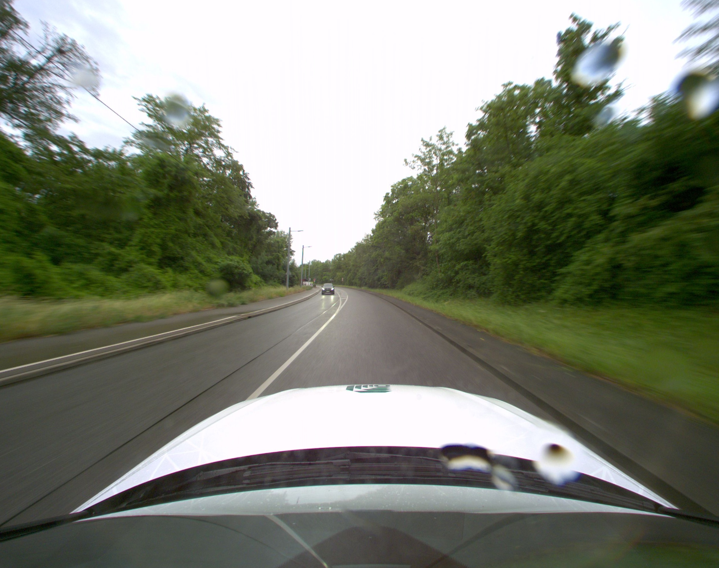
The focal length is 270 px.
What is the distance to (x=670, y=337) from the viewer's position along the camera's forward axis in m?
5.52

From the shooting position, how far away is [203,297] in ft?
50.9

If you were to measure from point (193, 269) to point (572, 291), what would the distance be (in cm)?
2198

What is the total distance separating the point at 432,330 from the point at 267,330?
544cm

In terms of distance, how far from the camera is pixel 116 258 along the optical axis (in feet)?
49.7

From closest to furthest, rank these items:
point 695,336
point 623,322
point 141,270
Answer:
point 695,336
point 623,322
point 141,270

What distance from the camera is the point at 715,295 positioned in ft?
20.9

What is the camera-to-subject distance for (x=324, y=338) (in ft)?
25.3

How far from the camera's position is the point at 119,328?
8386mm

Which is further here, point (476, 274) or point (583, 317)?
point (476, 274)

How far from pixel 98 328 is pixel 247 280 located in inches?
564

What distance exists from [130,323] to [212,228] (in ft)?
67.5

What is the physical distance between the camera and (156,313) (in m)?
10.7

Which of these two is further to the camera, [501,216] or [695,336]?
[501,216]

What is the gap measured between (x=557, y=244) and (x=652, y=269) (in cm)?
439

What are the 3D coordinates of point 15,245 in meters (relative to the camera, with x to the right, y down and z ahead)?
(-16.26, -1.70, 12.53)

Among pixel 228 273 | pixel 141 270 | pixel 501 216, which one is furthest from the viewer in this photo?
pixel 228 273

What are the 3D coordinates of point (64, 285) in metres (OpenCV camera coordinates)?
(-13.40, 0.14, 12.01)

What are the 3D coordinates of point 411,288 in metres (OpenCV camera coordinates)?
(4.79, 0.56, 27.48)

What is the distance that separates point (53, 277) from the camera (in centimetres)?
1099

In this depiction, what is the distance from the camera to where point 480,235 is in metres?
16.6

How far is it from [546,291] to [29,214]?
25992 mm

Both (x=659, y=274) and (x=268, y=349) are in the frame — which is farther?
(x=659, y=274)
